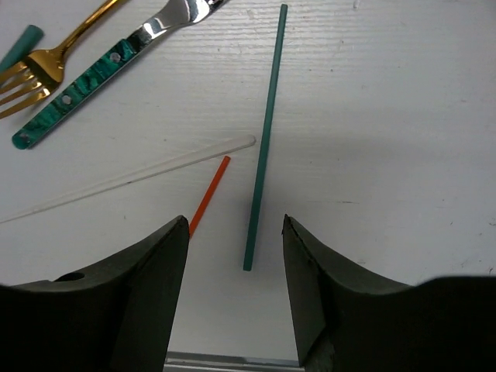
finger-to-teal chopstick @ (277,50) gap: 11.9 centimetres
sideways alignment to the orange chopstick @ (218,177): 1.6 centimetres left
